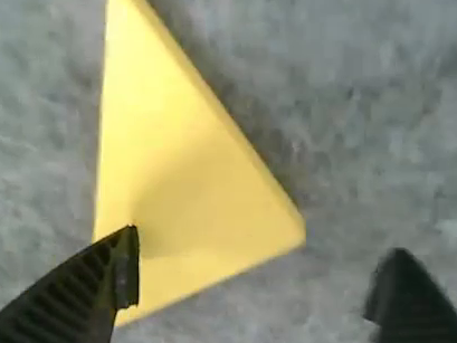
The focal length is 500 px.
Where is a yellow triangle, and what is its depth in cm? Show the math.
Location: (181, 175)
Opposite edges: (105, 38), (215, 282)
Size in pixels = sqrt((215 - 105)**2 + (282 - 38)**2) = 268 px
Actual size ~ 6.5 cm
Distance from the camera = focal length * actual size / size in pixels = 500 * 6.5 / 268 = 12.1 cm
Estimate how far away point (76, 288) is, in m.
0.101
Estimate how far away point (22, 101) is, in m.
0.117
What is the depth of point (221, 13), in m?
0.102
